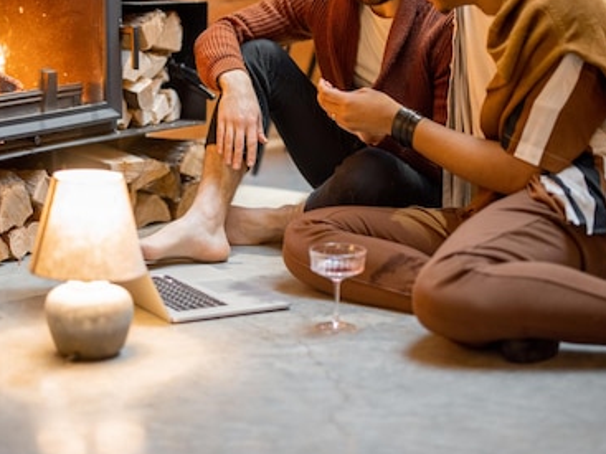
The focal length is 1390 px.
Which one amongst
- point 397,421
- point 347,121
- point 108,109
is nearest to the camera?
point 397,421

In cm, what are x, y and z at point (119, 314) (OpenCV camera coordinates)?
(-33, 16, 251)

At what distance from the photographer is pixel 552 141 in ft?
8.40

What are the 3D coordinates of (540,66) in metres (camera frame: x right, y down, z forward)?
(0.43, -0.29, 2.53)

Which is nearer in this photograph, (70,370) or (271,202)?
(70,370)

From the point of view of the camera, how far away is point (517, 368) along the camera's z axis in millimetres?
2515

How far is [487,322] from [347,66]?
1041 mm

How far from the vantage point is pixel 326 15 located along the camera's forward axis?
3354mm

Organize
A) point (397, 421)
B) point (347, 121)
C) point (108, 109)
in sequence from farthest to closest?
point (108, 109) > point (347, 121) > point (397, 421)

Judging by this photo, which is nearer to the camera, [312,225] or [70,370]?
[70,370]

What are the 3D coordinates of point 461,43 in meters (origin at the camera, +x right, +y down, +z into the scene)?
(0.34, -0.40, 3.01)

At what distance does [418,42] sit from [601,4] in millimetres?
658

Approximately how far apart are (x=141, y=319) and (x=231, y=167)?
0.58m

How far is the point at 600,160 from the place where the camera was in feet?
8.60

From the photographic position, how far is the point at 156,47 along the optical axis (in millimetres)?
3761

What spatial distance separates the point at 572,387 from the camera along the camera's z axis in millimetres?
2432

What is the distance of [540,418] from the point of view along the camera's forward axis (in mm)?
2282

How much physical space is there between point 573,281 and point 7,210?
143 cm

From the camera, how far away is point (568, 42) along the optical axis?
8.24ft

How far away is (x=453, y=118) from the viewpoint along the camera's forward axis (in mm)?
3047

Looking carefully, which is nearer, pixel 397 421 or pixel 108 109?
pixel 397 421

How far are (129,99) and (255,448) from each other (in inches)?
68.3

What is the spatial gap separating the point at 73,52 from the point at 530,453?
185cm
